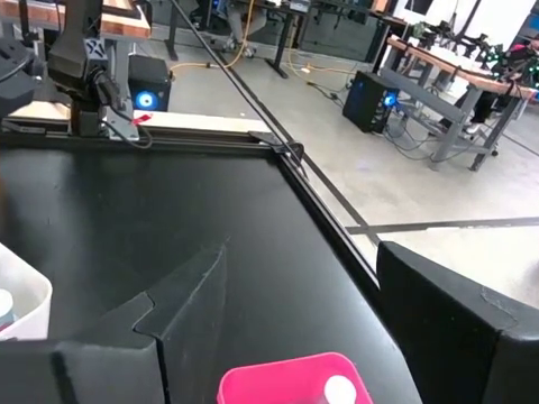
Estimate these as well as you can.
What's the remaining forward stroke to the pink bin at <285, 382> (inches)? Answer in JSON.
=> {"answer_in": 5.7}
